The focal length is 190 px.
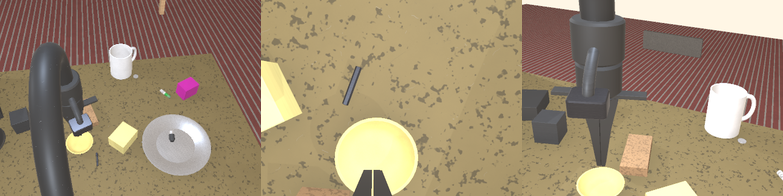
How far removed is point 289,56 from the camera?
0.183 metres

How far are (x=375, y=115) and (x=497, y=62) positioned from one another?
5.31 inches

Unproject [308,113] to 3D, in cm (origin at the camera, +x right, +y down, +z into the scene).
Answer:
(-8.5, 1.6, 19.0)

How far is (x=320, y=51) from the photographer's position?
185mm

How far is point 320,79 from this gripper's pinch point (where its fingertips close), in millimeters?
107

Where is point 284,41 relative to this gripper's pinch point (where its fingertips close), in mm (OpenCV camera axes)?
(-92, -112, 42)

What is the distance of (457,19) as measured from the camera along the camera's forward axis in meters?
0.196

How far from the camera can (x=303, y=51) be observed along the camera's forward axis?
18.4 centimetres

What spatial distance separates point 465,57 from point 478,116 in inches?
2.43

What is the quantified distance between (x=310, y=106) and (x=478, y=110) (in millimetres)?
172

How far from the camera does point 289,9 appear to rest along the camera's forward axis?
179 mm

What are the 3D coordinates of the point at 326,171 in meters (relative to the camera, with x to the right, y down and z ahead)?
(-0.069, 0.077, 0.197)

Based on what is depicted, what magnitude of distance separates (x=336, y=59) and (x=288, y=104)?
6.2 centimetres

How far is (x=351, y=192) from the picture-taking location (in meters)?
0.202

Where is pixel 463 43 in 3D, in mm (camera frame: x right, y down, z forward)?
(71, -54, 199)

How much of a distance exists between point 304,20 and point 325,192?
6.79 inches

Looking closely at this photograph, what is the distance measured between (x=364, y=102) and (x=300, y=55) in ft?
0.257

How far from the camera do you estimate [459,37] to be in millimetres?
198

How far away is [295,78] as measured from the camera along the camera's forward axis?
185mm

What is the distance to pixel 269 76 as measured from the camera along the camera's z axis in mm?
156
